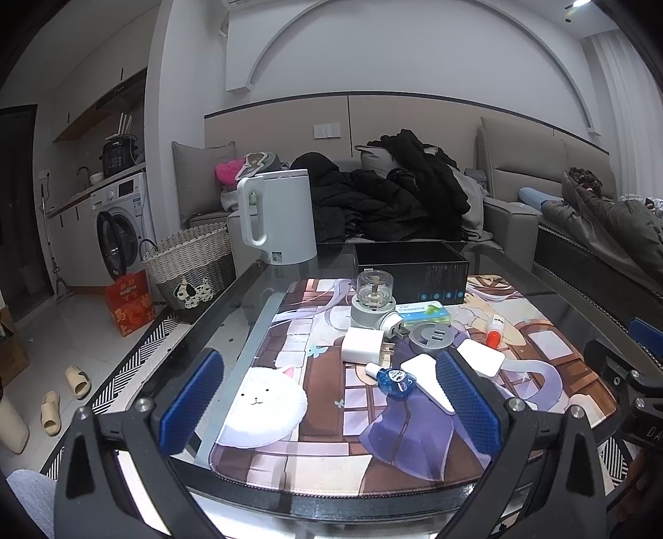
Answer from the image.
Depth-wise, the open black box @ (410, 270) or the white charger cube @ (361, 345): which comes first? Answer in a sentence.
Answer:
Between the open black box @ (410, 270) and the white charger cube @ (361, 345), the one that comes first in depth is the white charger cube.
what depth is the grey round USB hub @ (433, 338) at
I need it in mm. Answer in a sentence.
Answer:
The z-distance from the camera to the grey round USB hub @ (433, 338) is 275 millimeters.
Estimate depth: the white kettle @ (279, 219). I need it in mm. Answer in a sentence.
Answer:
The distance between the lens and the white kettle @ (279, 219) is 566 millimeters.
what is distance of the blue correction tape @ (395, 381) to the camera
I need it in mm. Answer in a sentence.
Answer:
From the viewpoint of this photo, the blue correction tape @ (395, 381) is 220 millimeters away.
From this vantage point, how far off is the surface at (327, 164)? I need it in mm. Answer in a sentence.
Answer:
By my estimate, the surface at (327, 164) is 1224 millimeters from the camera.
